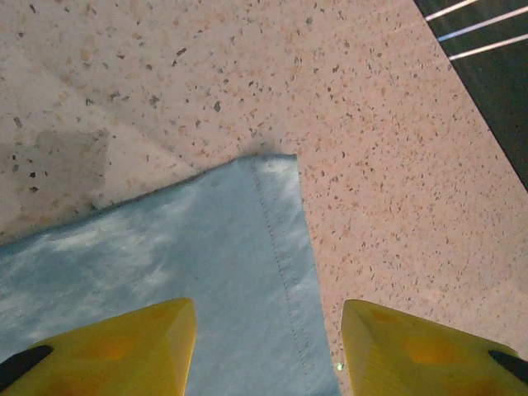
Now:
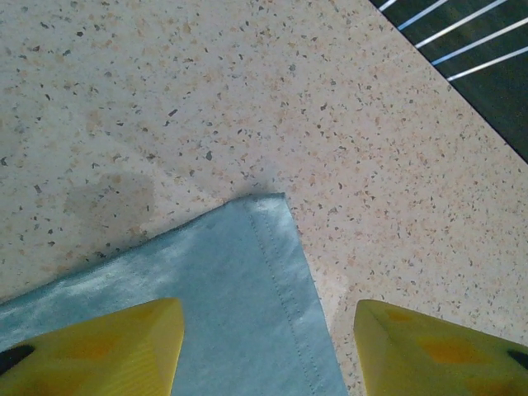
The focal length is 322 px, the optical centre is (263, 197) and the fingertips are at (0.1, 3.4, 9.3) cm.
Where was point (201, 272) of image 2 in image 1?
[201, 233]
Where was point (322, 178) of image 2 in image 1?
[328, 144]
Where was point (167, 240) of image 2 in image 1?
[168, 195]
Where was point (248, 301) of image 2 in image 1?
[247, 266]
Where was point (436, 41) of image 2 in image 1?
[448, 15]
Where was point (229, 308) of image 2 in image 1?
[228, 273]
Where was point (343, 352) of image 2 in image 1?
[330, 320]
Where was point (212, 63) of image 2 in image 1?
[227, 1]
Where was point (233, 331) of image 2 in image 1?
[229, 296]
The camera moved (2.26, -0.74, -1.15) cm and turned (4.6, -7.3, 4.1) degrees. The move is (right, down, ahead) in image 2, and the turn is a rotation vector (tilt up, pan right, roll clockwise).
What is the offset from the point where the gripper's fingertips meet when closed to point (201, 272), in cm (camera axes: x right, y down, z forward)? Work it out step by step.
Match in image 1: (201, 233)
Lens distortion: small
Corrected for the turn = (201, 233) rotated by (-4.6, 7.3, -4.1) degrees = (246, 262)
Parallax in x = 246 - 201 = 45 px
Pixels from centre = 246 - 263 = -17 px
Depth = (focal length * move right - pixels from centre * move ahead) / parallax = (322 * 2.26 - (-17) * (-1.15)) / 45 = (727.72 - 19.55) / 45 = 708.17 / 45 = 15.7 cm
Right of the camera = (x - centre x) * depth / focal length = (201 - 263) * 15.7 / 322 = -3.0 cm
Down from the camera = (y - centre y) * depth / focal length = (272 - 197) * 15.7 / 322 = 3.7 cm
Offset = (right, down, depth) - fingertips = (-3.0, 3.7, 15.7) - (0.1, 3.4, 9.3) = (-3.1, 0.3, 6.4) cm
Would the fingertips close on that exact spot? no
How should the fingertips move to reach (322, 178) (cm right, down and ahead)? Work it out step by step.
Match in image 1: (328, 144)
Lens distortion: small
Corrected for the turn = (328, 144) rotated by (-4.6, 7.3, -4.1) degrees = (368, 163)
Parallax in x = 368 - 322 = 46 px
Pixels from centre = 368 - 263 = 105 px
Depth = (focal length * move right - pixels from centre * move ahead) / parallax = (322 * 2.26 - 105 * (-1.15)) / 46 = (727.72 - (-120.75)) / 46 = 848.47 / 46 = 18.4 cm
Right of the camera = (x - centre x) * depth / focal length = (322 - 263) * 18.4 / 322 = 3.4 cm
Down from the camera = (y - centre y) * depth / focal length = (178 - 197) * 18.4 / 322 = -1.1 cm
Offset = (right, down, depth) - fingertips = (3.4, -1.1, 18.4) - (0.1, 3.4, 9.3) = (3.3, -4.5, 9.1) cm
Would the fingertips close on that exact spot? no
